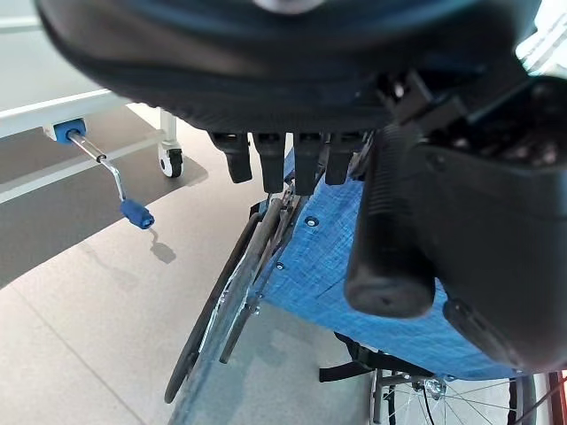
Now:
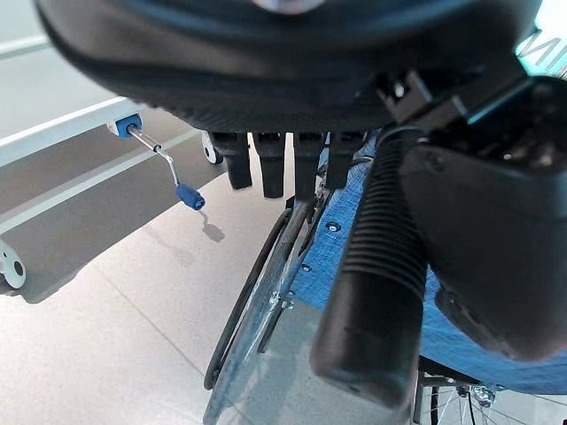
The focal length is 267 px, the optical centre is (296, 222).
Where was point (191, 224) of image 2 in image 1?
[137, 243]
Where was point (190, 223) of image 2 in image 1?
[136, 242]
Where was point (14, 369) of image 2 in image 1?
out of view
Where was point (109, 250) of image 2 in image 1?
[33, 270]
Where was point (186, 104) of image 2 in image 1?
on the gripper
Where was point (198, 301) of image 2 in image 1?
[140, 331]
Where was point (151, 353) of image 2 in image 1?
[78, 395]
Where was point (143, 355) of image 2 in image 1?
[67, 397]
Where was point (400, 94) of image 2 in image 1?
on the gripper
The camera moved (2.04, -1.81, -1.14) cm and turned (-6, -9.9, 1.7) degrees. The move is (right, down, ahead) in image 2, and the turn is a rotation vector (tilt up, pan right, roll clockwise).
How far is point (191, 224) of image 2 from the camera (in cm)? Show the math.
Same point in image 1: (137, 243)
Lens distortion: small
Without the rotation = (137, 243) rotated by (6, 9.9, -1.7) degrees = (195, 218)
Parallax in y = 218 - 224 = -6 px, too small to triangulate
Estimated depth ≈ 96.6 cm
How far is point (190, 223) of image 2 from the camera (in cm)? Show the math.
Same point in image 1: (136, 242)
Lens distortion: small
Without the rotation = (136, 242) rotated by (6, 9.9, -1.7) degrees = (194, 217)
Parallax in y = 217 - 223 = -6 px, too small to triangulate
Estimated depth ≈ 96.8 cm
